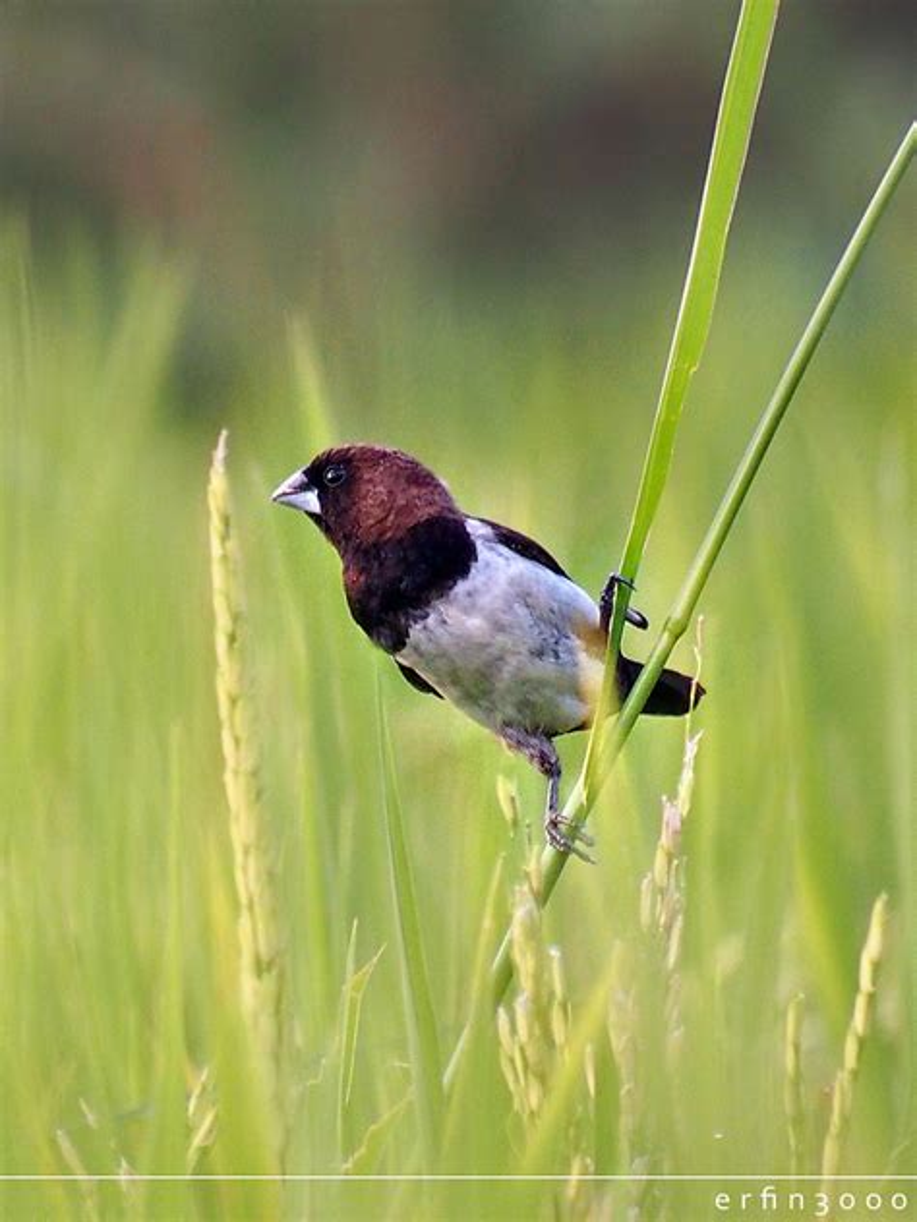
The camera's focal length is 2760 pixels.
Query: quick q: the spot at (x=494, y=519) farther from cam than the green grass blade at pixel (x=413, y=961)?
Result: yes
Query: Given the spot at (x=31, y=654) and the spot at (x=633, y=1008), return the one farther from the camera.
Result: the spot at (x=31, y=654)
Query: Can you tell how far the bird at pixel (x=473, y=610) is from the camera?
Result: 0.609m
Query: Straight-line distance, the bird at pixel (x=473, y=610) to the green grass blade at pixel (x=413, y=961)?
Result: 0.138m
